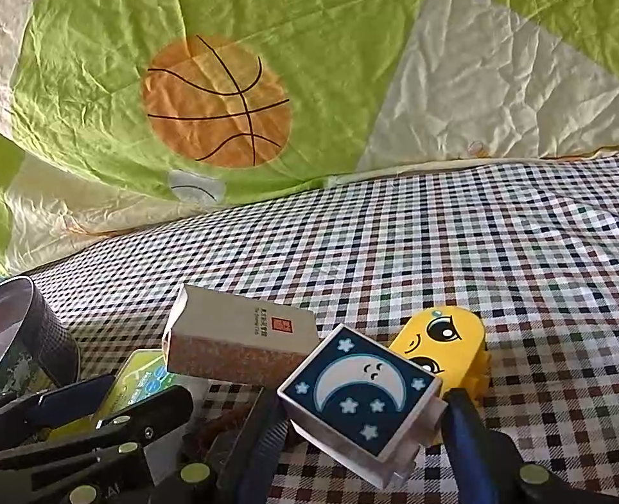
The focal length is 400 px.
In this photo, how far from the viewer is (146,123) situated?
39.3cm

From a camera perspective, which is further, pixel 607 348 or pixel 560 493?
pixel 607 348

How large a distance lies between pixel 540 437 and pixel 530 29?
14.32 inches

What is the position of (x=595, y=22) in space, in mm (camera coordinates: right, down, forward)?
(277, -250, 274)

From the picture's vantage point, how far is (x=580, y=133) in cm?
33.8

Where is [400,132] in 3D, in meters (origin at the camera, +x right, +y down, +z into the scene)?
(0.089, -0.123, 0.382)

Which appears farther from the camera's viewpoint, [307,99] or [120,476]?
[307,99]

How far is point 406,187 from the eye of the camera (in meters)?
0.39

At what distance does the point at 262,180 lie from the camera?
43.3 centimetres

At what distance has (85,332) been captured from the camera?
0.32 m

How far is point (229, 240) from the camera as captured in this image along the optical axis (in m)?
0.39

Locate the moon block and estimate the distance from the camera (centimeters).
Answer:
(361, 399), 10.2 centimeters

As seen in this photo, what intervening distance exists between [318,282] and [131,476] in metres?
0.20

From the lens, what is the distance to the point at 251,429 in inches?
3.50

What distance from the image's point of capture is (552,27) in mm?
291

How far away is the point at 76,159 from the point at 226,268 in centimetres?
28.0

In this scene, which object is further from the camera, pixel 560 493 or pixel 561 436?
pixel 561 436

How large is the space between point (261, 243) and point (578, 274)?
0.870 ft
